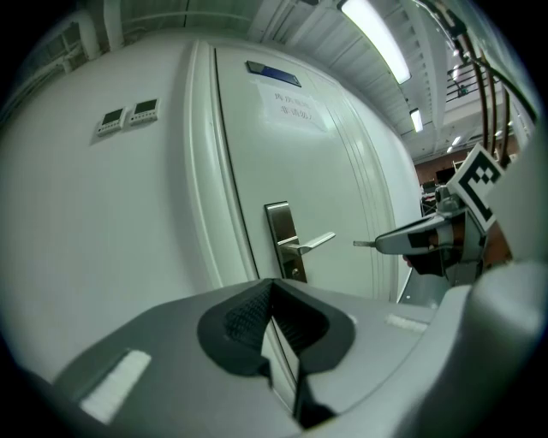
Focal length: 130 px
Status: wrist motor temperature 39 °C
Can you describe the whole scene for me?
A wide fisheye view shows a closed white door with a metal handle and a paper notice on it, set in a pale wall with two small control panels to the left. A gripper with dark fingers fills the bottom of the view, and another mechanical arm with a black-and-white marker reaches in from the right. Bright ceiling lights and exposed overhead structure are visible above.
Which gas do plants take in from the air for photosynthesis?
Carbon dioxide
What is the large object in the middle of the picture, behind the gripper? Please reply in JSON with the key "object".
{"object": "door"}
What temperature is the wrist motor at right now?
The wrist motor is at 39 °C.
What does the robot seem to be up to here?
It appears to be getting ready to open the door.
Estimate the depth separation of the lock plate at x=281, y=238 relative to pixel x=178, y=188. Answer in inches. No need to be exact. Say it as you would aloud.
three inches
